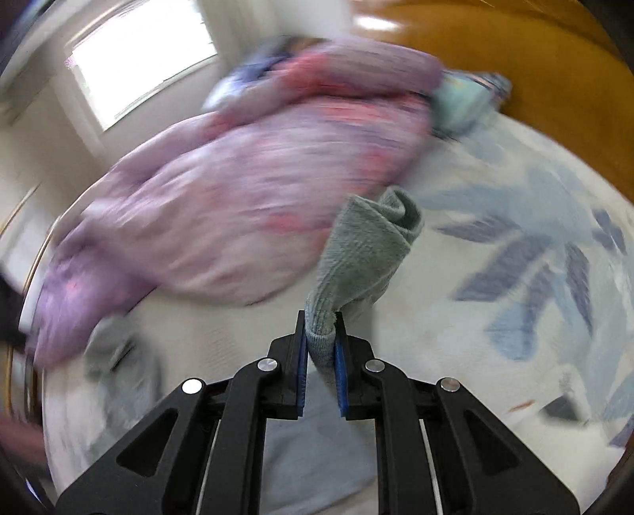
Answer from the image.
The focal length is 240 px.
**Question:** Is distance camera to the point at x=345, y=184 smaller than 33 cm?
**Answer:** no

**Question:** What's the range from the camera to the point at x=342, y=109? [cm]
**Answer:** Close to 45 cm.

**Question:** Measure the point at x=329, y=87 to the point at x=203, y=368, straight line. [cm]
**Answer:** About 61 cm.

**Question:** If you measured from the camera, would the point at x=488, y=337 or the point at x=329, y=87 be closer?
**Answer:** I'd say the point at x=488, y=337.

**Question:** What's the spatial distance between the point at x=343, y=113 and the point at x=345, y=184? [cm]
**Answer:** Best guess: 18 cm.

